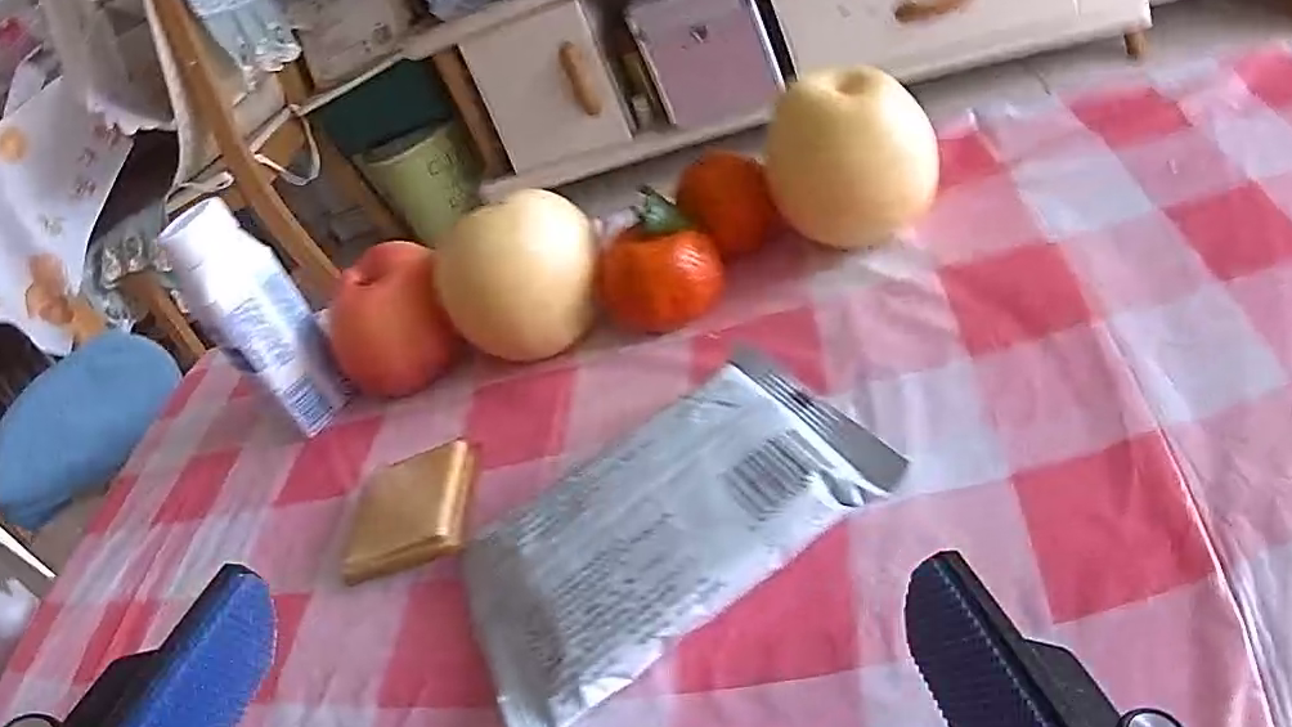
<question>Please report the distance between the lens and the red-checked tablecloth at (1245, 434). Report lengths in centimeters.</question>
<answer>18.2 centimeters</answer>
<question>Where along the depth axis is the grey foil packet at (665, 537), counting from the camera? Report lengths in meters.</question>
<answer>0.234 meters</answer>
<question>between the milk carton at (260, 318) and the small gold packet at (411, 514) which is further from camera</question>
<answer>the milk carton</answer>
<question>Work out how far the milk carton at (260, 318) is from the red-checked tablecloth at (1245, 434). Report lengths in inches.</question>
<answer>16.6 inches</answer>
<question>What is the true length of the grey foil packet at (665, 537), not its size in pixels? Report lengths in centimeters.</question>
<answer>14.2 centimeters</answer>
